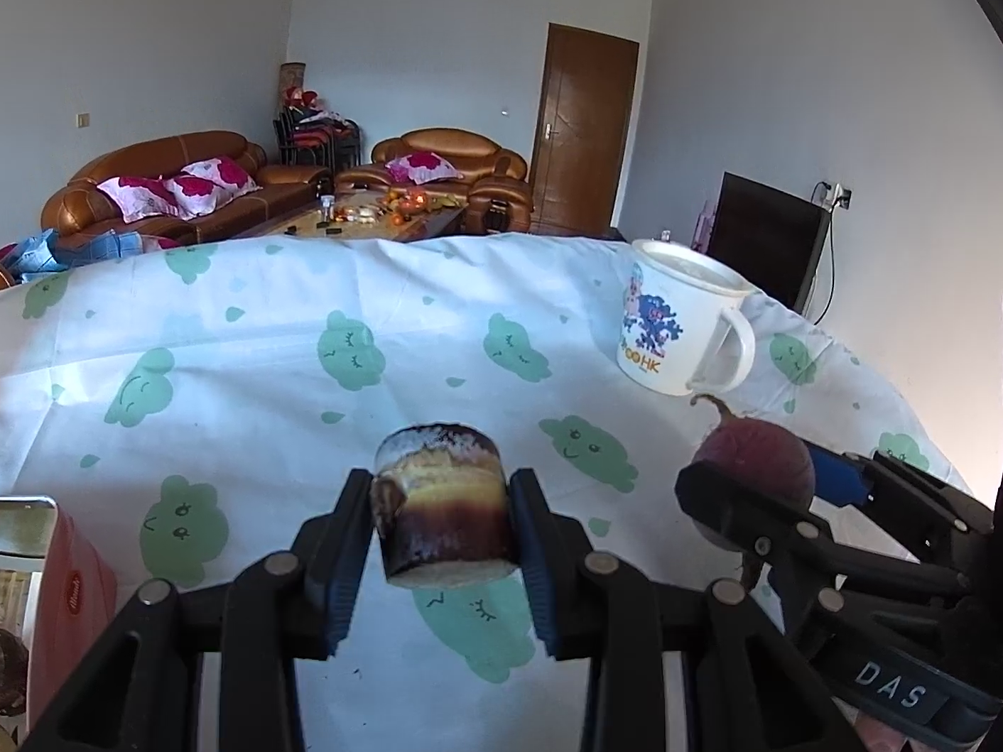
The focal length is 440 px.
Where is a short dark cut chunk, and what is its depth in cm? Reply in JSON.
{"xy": [444, 511], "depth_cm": 9.7}
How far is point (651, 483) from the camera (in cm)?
21.7
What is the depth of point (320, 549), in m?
0.082
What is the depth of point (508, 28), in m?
3.035
